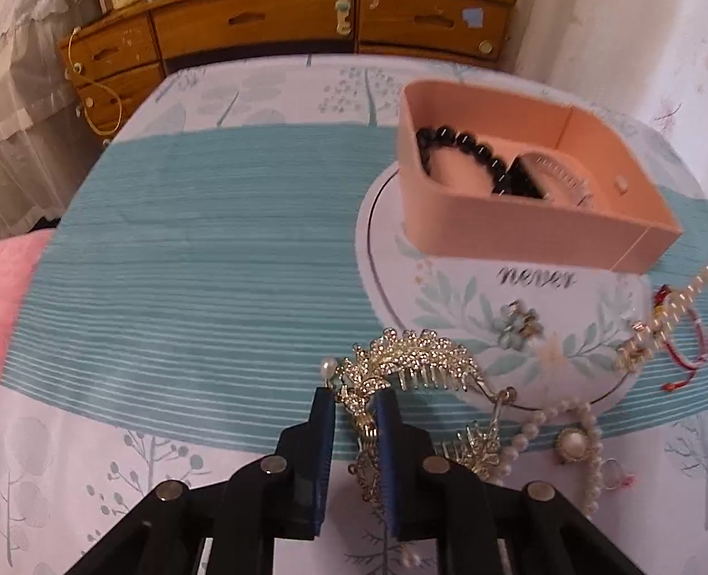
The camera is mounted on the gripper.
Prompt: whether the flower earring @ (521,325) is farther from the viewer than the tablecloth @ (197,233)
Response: no

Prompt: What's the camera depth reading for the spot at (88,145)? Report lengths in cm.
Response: The estimated depth of the spot at (88,145) from the camera is 84 centimeters.

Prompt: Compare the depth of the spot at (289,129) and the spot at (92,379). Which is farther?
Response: Between the spot at (289,129) and the spot at (92,379), the one lying at greater depth is the spot at (289,129).

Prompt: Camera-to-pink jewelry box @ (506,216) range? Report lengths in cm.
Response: The depth of the pink jewelry box @ (506,216) is 15 centimeters.

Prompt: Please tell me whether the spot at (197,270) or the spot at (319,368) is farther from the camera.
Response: As for the spot at (197,270) and the spot at (319,368), the farther away is the spot at (197,270).

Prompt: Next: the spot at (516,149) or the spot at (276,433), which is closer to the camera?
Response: Comparing how far the spot at (516,149) and the spot at (276,433) are from the camera, the nearer is the spot at (276,433).

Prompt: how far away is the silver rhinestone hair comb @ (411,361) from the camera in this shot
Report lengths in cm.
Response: From where the picture was taken, the silver rhinestone hair comb @ (411,361) is about 14 centimeters away.

